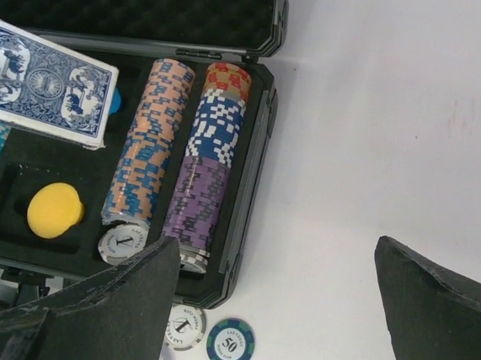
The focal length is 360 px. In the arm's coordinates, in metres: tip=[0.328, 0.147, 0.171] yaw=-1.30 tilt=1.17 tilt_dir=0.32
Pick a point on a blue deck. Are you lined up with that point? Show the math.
Blue deck: at (35, 80)
Going straight down, the gripper lands at: (300, 275)
Gap right in the image ≈ -0.177 m
Gap up in the image ≈ 0.125 m
Image right, in the arm's axes = (cos(yaw), sin(yaw)) = (cos(-1.30), sin(-1.30)) = (0.267, -0.964)
Image up, in the arm's axes = (-sin(yaw), cos(yaw)) = (0.964, 0.267)
Move = gap right × image right + gap up × image up = -0.177 × (0.267, -0.964) + 0.125 × (0.964, 0.267) = (0.073, 0.204) m
Target = tip + move = (0.328, 0.147) + (0.073, 0.204) = (0.401, 0.351) m
Length of the move = √(0.073² + 0.204²) = 0.217 m
Lined up (within 0.02 m)? 0.217 ≥ 0.02, so no
